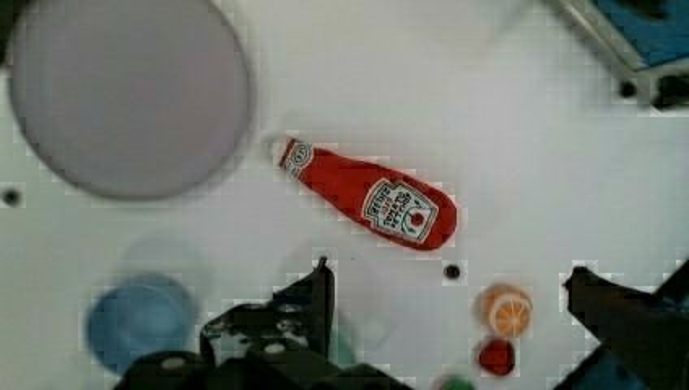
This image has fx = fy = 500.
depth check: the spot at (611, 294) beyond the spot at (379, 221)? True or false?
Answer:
false
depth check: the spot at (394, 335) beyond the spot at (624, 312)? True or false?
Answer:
true
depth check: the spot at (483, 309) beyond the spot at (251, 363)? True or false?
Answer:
true
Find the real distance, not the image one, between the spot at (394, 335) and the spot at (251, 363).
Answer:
17.7 in
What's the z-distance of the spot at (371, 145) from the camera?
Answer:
20.8 in
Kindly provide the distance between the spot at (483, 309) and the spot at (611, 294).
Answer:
15.7 in
